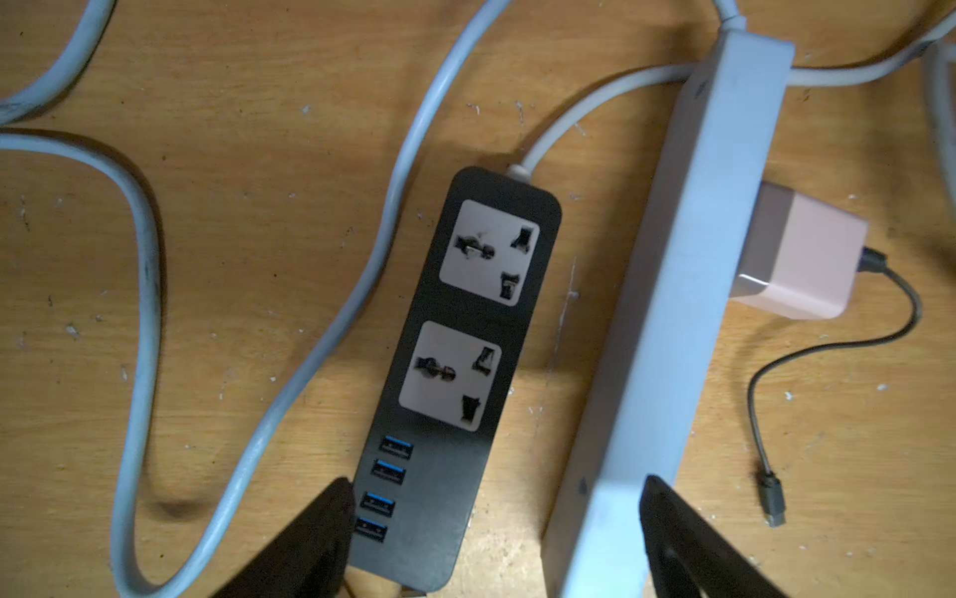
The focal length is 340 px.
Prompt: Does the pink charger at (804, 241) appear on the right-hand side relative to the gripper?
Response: yep

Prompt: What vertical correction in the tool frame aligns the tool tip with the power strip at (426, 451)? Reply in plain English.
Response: It's 2.2 cm down.

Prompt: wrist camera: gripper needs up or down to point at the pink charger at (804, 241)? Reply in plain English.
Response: In the picture, up.

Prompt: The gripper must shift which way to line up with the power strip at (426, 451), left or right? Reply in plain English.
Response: Left, judging by the image.

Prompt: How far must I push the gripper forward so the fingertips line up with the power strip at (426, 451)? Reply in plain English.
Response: Estimated 3.2 cm.

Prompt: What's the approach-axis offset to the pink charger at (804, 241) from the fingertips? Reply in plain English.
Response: Still 6.3 cm.

